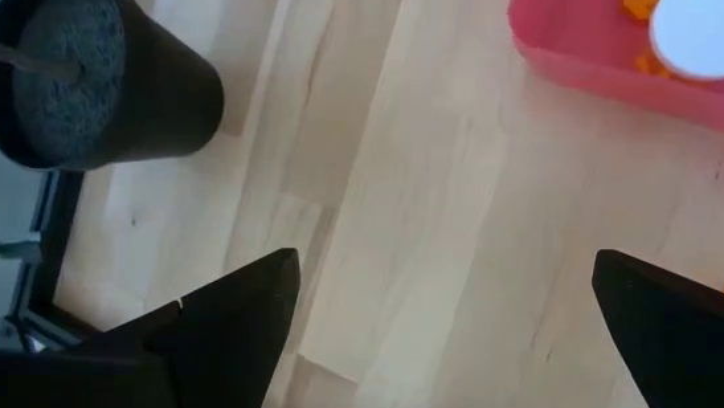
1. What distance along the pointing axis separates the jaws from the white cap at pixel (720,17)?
About 8.5cm.
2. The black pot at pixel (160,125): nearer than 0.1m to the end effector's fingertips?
No
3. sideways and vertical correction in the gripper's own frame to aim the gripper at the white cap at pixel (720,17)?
The gripper should go 11.9cm to the right and 6.3cm up.
